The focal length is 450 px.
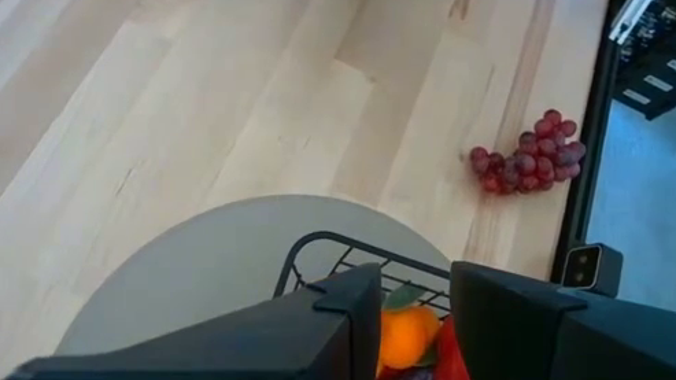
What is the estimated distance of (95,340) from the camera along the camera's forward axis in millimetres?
346

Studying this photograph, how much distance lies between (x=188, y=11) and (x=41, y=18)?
0.407ft

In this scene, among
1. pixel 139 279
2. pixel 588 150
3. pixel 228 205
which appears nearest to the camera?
pixel 139 279

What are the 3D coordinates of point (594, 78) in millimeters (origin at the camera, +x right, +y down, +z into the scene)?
(323, -140, 539)

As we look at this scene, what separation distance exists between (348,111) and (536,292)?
0.393 meters

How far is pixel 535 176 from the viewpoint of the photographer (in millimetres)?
421

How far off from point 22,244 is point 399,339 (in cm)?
30.0

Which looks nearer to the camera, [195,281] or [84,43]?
[195,281]

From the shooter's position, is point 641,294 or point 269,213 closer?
point 269,213

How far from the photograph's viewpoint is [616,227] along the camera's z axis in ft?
5.349

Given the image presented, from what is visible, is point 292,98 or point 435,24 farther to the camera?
point 435,24

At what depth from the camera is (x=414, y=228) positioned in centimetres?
42.5

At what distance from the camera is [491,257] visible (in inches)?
16.98

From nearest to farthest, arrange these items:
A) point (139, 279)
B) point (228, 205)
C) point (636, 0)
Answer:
point (139, 279)
point (228, 205)
point (636, 0)

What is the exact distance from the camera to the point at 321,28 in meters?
0.476

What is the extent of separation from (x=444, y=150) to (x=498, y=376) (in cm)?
39.6

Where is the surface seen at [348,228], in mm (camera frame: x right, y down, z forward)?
(11, 36, 413)

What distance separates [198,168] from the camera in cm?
40.5

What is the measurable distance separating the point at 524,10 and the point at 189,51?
1.309 feet

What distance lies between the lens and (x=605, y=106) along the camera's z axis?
0.520 meters

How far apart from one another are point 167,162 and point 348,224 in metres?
0.169

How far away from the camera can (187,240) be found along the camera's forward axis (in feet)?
1.256

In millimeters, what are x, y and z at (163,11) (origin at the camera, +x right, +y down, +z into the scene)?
(-166, -170, 446)
